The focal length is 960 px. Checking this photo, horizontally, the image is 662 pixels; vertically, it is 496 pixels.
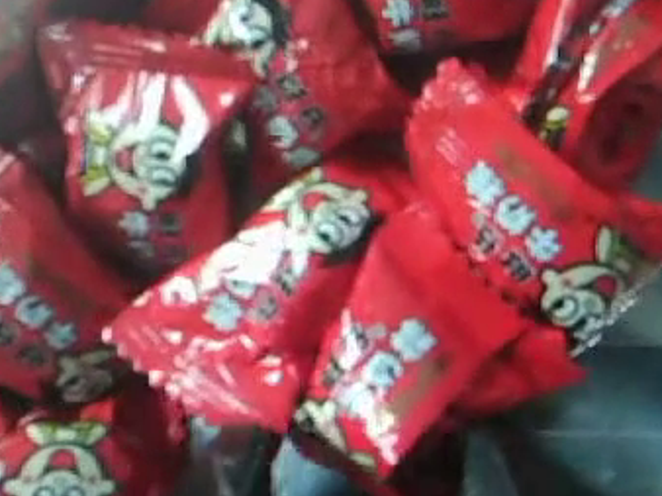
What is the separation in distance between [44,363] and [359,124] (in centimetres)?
5.1

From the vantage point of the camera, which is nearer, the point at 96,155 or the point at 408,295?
the point at 408,295

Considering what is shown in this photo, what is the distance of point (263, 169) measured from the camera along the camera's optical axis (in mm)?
127

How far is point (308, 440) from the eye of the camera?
10.6 cm

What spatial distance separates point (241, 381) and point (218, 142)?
0.032 metres

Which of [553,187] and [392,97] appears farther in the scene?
[392,97]

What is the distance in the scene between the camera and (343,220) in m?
0.111

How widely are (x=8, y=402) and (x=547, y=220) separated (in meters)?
0.077

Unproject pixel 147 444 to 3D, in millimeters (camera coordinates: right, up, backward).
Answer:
(-24, -26, -131)

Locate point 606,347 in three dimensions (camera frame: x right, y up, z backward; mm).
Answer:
(34, -12, -118)

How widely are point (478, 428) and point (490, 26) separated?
5.0 cm

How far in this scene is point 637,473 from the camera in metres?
0.117

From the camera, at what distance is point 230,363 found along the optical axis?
0.110 meters

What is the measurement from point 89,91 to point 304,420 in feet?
0.162

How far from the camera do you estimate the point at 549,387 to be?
10.6 cm

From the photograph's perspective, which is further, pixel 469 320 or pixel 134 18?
pixel 134 18

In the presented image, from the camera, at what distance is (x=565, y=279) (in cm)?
10.3

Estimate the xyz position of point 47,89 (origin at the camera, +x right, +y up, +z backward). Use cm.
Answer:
(-3.6, 2.0, -12.5)

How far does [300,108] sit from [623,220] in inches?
1.74

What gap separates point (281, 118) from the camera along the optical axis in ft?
0.407

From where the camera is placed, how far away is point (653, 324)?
118mm
